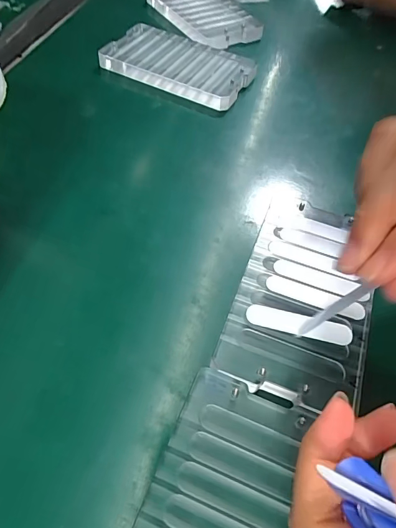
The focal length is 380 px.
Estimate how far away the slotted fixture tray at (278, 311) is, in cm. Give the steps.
Edges: (343, 215), (275, 401)
Real size ≈ 10.7 cm
Size in the image = √((343 − 275)² + (401 − 215)²) = 198 px
Distance from the camera = focal length × real size ÷ size in the image = 380 × 10.7 ÷ 198 = 20.5 cm
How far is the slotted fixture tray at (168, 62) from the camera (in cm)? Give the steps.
Edges: (108, 43), (244, 88)
Real size ≈ 12.3 cm
Size in the image = √((244 − 108)² + (88 − 43)²) = 143 px
Distance from the camera = focal length × real size ÷ size in the image = 380 × 12.3 ÷ 143 = 32.7 cm
